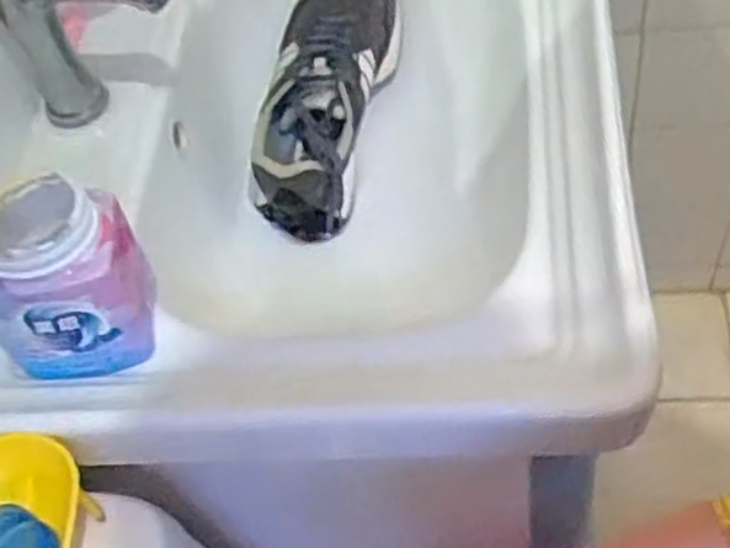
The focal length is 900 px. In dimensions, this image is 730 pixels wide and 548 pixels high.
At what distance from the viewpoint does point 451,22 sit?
0.887 meters

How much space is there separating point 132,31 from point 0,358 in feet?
1.171

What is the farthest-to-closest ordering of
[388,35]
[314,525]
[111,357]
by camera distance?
[388,35] → [314,525] → [111,357]

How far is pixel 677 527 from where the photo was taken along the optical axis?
352mm

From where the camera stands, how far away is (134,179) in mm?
791

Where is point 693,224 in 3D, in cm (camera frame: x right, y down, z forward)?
(49.1, -7.3, 130.8)

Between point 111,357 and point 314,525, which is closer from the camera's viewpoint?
point 111,357

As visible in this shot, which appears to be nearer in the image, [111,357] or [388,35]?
[111,357]

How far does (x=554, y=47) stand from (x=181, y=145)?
33.0 centimetres

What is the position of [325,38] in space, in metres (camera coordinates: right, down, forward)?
(-0.033, -0.209, 0.821)

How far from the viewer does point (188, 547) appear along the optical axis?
0.617m

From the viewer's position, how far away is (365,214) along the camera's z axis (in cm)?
85.4

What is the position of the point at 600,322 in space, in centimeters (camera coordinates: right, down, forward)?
(14.5, 3.0, 54.1)

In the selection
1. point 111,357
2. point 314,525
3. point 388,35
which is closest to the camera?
point 111,357

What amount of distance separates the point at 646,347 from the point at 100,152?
49.0 centimetres

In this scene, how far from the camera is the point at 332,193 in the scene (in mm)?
804

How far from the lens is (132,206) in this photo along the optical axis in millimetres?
795

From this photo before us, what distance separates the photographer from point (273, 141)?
2.705ft

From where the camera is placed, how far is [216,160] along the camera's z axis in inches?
32.36

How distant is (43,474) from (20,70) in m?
0.336

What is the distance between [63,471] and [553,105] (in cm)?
41.7

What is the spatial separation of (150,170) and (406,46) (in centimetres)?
26.9
